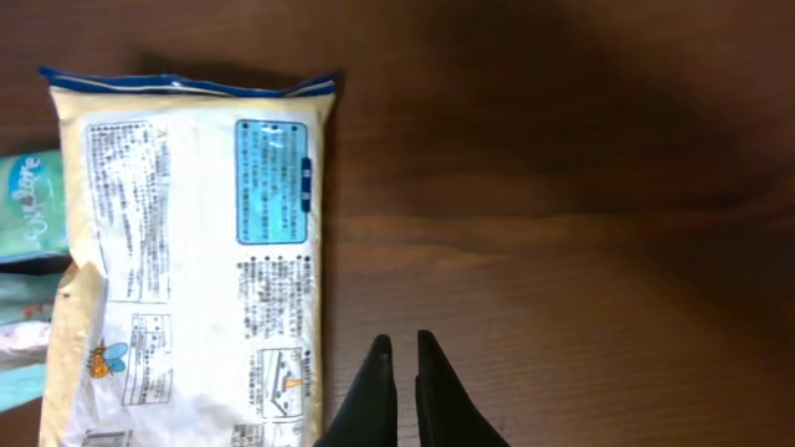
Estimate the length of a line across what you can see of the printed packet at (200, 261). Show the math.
True span: about 11.4 cm
Edges: (74, 257), (320, 265)
Span in pixels = sqrt((320 - 74)^2 + (265 - 257)^2) = 246 px
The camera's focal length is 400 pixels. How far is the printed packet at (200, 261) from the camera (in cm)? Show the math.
Distance from the camera = focal length * true span / span in pixels = 400 * 11.4 / 246 = 18.5 cm
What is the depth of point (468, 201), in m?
0.228
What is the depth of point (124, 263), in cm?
18.7
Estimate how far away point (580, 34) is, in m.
0.236
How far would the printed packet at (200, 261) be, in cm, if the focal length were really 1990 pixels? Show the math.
Distance from the camera = focal length * true span / span in pixels = 1990 * 11.4 / 246 = 92.2 cm
